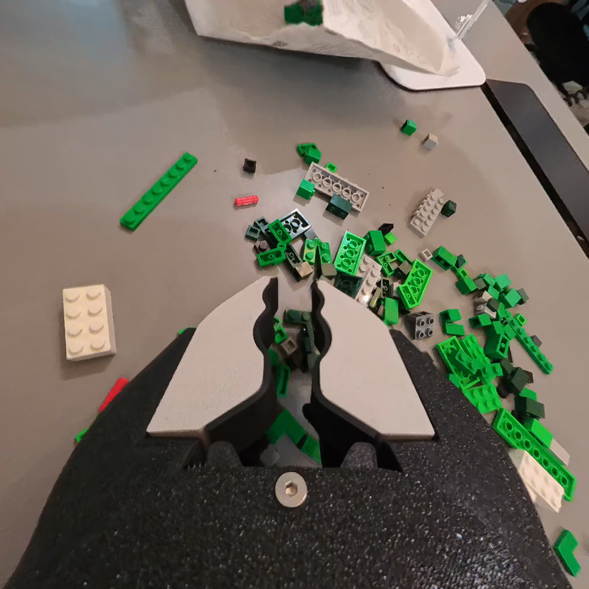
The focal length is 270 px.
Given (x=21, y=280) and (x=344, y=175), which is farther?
(x=344, y=175)

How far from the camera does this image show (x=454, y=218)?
238 millimetres

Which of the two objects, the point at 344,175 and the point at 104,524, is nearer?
the point at 104,524

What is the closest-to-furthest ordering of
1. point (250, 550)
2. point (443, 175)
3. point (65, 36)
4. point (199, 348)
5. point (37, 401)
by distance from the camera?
point (250, 550) < point (199, 348) < point (37, 401) < point (65, 36) < point (443, 175)

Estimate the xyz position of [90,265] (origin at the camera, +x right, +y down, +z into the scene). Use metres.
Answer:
(-0.104, -0.014, 0.139)

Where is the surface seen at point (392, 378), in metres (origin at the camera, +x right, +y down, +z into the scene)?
(0.028, 0.024, 0.075)

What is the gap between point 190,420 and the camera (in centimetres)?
6.4

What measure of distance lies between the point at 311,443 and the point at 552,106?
0.543 m

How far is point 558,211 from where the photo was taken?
0.308 meters

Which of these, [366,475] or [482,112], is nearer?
[366,475]

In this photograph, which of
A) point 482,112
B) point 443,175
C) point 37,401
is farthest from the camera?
point 482,112

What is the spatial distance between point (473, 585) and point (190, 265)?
0.155m

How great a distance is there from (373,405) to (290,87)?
26.2cm

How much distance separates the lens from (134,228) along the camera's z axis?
0.151m

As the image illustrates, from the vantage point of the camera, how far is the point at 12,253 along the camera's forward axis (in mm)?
130

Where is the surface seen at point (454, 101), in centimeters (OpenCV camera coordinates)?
(17.8, -21.3, 30.8)

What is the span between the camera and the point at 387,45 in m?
0.203

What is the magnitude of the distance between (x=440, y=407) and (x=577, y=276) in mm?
309

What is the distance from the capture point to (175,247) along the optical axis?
6.11 inches

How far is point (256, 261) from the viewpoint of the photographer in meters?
0.167

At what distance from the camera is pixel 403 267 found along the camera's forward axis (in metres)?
0.190

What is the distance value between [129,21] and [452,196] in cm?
28.9

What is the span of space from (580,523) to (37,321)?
1.087 ft
